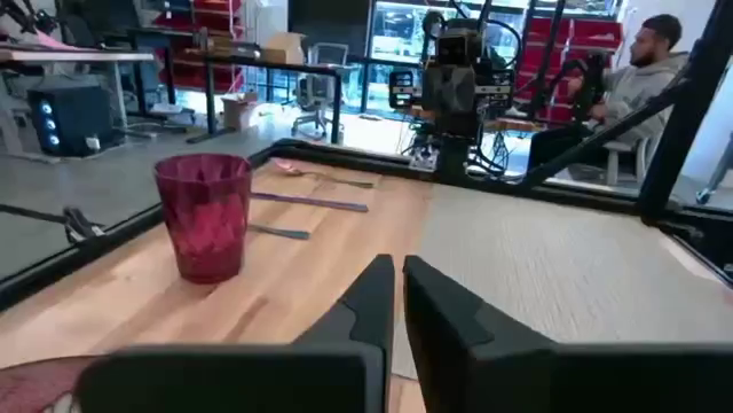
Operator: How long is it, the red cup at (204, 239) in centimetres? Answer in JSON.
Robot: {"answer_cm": 13.4}
